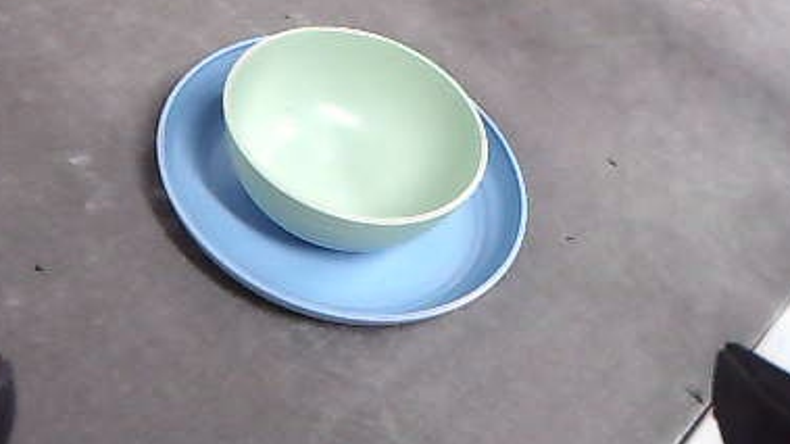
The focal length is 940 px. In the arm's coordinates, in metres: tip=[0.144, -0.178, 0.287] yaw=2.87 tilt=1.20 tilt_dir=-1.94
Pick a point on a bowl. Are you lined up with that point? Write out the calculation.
Bowl: at (353, 134)
Going straight down, the gripper lands: below the image
Gap right in the image: about 0.051 m
Gap up in the image: about 0.336 m
Image right, in the arm's axes = (cos(yaw), sin(yaw)) = (cos(2.87), sin(2.87)) = (-0.963, 0.268)
Image up, in the arm's axes = (-sin(yaw), cos(yaw)) = (-0.268, -0.963)
Move = gap right * image right + gap up * image up = 0.051 * (-0.963, 0.268) + 0.336 * (-0.268, -0.963) = (-0.139, -0.310) m
New position = tip + move = (0.144, -0.178) + (-0.139, -0.310) = (0.005, -0.488) m
Length of the move = sqrt((-0.139)^2 + (-0.310)^2) = 0.340 m
Lined up (within 0.02 m)? 0.340 >= 0.02, so no
